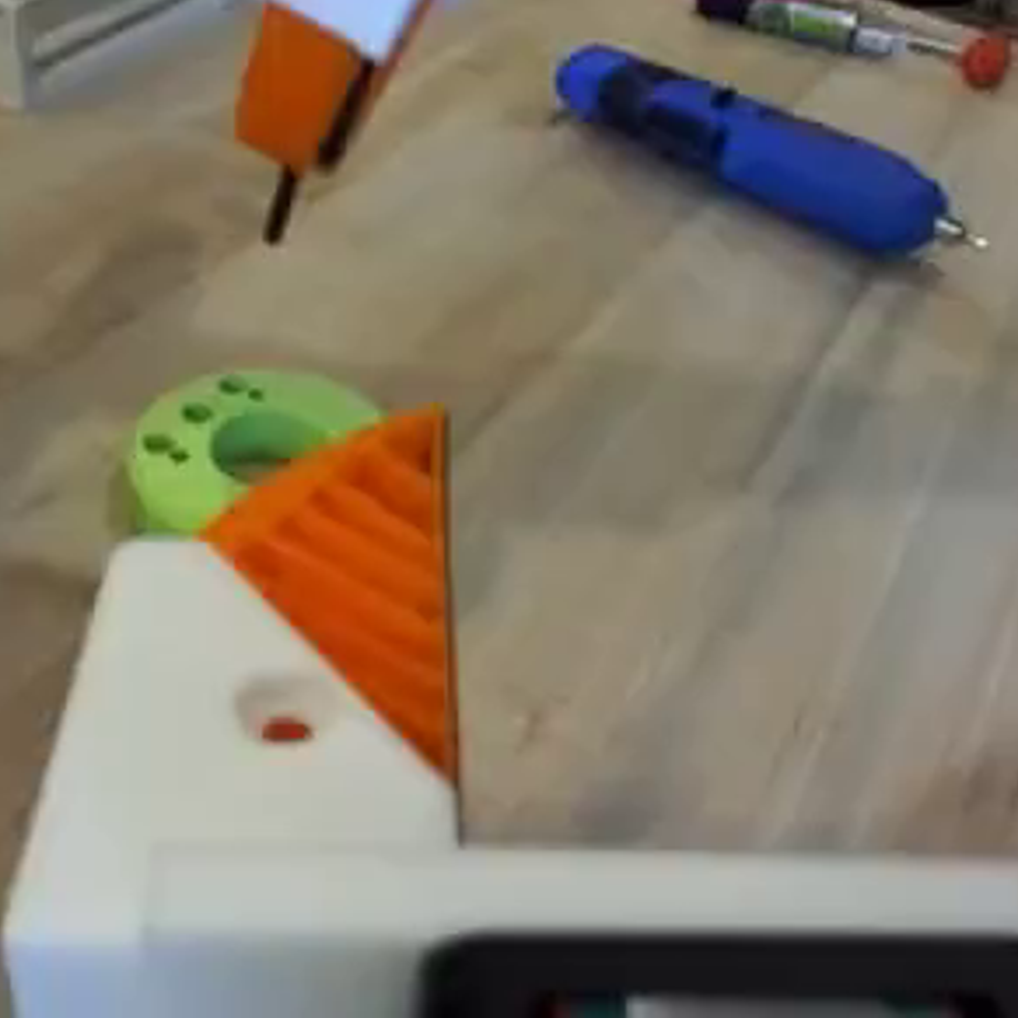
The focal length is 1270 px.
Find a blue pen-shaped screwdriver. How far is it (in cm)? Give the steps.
Location: (802, 166)
Edges: (572, 60), (978, 248)
Apparent size = √((978 - 572)² + (248 - 60)²) = 447 px
Physical size ≈ 22.1 cm
Distance from the camera = focal length · physical size / apparent size = 1270 · 22.1 / 447 = 62.8 cm
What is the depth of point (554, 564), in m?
0.408
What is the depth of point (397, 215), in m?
0.571
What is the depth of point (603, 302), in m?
0.536
